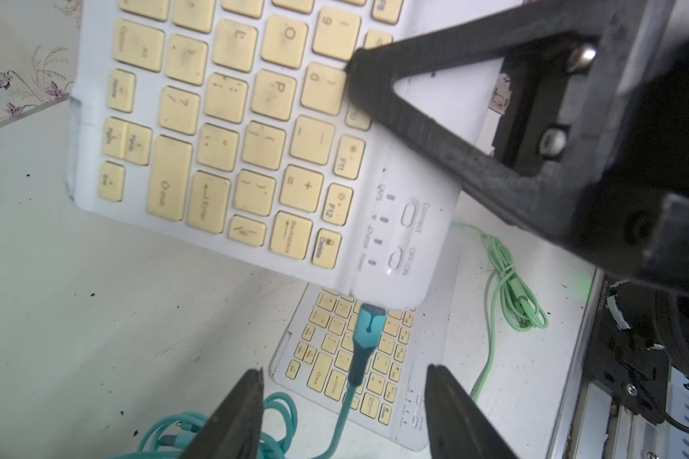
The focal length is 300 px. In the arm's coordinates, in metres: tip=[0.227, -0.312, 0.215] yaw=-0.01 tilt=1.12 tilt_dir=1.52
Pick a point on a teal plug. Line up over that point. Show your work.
Teal plug: at (368, 325)
Spot straight below the gripper: (326, 429)
Offset right in the image: about 0.009 m
Offset up in the image: about 0.020 m
Image right, in the arm's axes = (cos(yaw), sin(yaw)) = (cos(-0.01), sin(-0.01)) = (1.000, -0.010)
Image up, in the arm's axes = (-sin(yaw), cos(yaw)) = (0.010, 1.000)
Move = offset right * image right + offset up * image up = 0.009 * (1.000, -0.010) + 0.020 * (0.010, 1.000) = (0.009, 0.020) m
Goal = tip + move = (0.227, -0.312) + (0.009, 0.020) = (0.236, -0.292) m
Distance to move = sqrt(0.009^2 + 0.020^2) = 0.022 m
Lined up already (within 0.02 m)? 0.022 >= 0.02, so no
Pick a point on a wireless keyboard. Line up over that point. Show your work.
Wireless keyboard: at (249, 100)
Spot straight below the gripper: (326, 429)
Offset right in the image: about -0.040 m
Offset up in the image: about 0.079 m
Image right, in the arm's axes = (cos(yaw), sin(yaw)) = (cos(-0.01), sin(-0.01)) = (1.000, -0.010)
Image up, in the arm's axes = (-sin(yaw), cos(yaw)) = (0.010, 1.000)
Move = offset right * image right + offset up * image up = -0.040 * (1.000, -0.010) + 0.079 * (0.010, 1.000) = (-0.039, 0.079) m
Goal = tip + move = (0.227, -0.312) + (-0.039, 0.079) = (0.188, -0.233) m
Distance to move = sqrt((-0.039)^2 + 0.079^2) = 0.088 m
Lined up already (within 0.02 m)? 0.088 >= 0.02, so no
